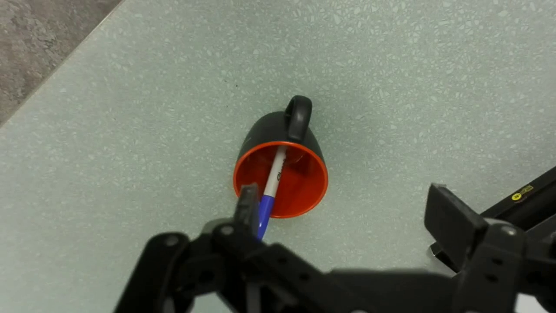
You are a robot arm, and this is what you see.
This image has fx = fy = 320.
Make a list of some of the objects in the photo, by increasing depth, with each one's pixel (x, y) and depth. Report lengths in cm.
1. blue white marker: [266, 204], 30.8 cm
2. black mug: [303, 179], 34.8 cm

